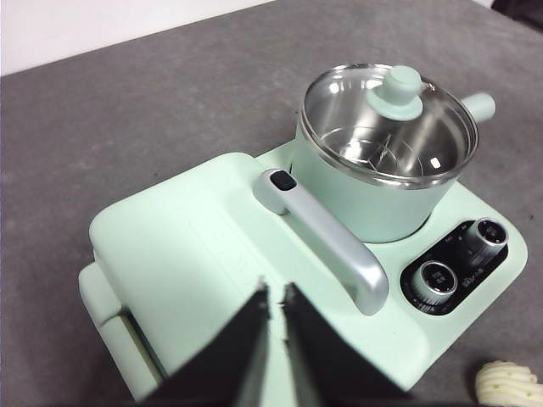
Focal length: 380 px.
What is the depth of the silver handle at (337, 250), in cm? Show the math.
Physical size: about 13.9 cm
Opposite edges: (264, 171), (385, 302)
Apparent size = sqrt((385 - 264)^2 + (302 - 171)^2) = 178 px
Distance from the camera = focal length * physical size / apparent size = 380 * 13.9 / 178 = 29.7 cm
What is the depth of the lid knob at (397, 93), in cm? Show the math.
Physical size: about 4.3 cm
Opposite edges: (383, 78), (418, 114)
Apparent size = sqrt((418 - 383)^2 + (114 - 78)^2) = 50 px
Distance from the camera = focal length * physical size / apparent size = 380 * 4.3 / 50 = 32.7 cm
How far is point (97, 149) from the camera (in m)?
0.487
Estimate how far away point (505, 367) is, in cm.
33.0
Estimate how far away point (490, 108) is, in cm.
42.5
